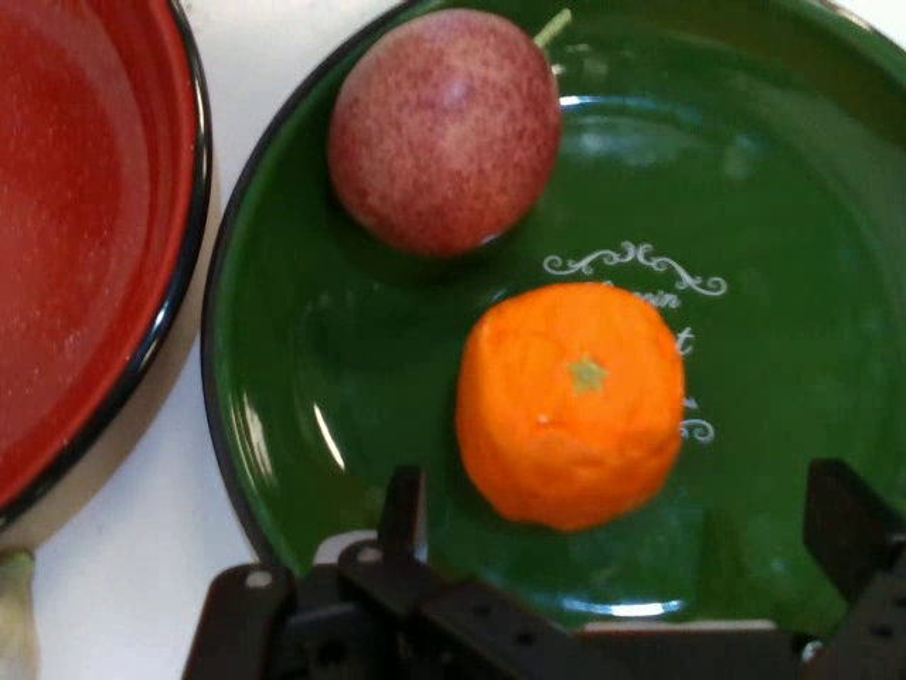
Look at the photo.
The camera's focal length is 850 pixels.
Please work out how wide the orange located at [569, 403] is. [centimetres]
Approximately 5.6 centimetres.

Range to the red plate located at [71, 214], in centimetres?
Roughly 27.1 centimetres.

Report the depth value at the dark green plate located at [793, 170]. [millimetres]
About 264 millimetres.

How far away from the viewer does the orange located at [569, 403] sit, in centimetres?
20.1 centimetres or so.

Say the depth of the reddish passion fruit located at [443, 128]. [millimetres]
About 212 millimetres.

